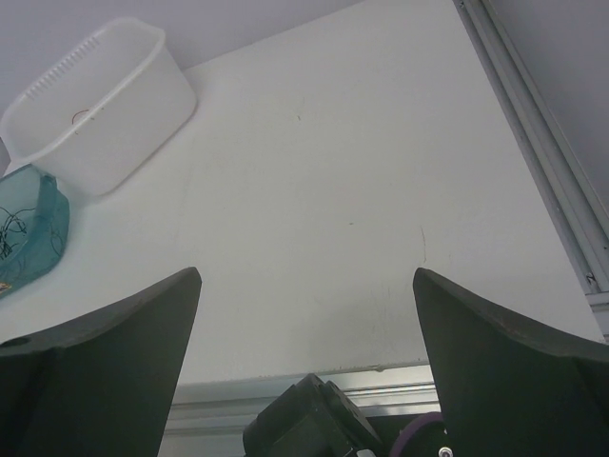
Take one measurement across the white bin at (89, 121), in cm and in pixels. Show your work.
Physical size: about 29.6 cm
Edge pixels: (38, 166), (168, 51)
Size in pixels = sqrt((168 - 38)^2 + (166 - 51)^2) = 174 px
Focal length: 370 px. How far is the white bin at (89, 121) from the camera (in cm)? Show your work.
Depth = focal length * physical size / size in pixels = 370 * 29.6 / 174 = 62.9 cm
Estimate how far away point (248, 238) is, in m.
0.546
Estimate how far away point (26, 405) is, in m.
0.059
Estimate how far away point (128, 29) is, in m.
0.785
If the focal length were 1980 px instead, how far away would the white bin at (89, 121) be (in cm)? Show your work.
Depth = focal length * physical size / size in pixels = 1980 * 29.6 / 174 = 336.8 cm
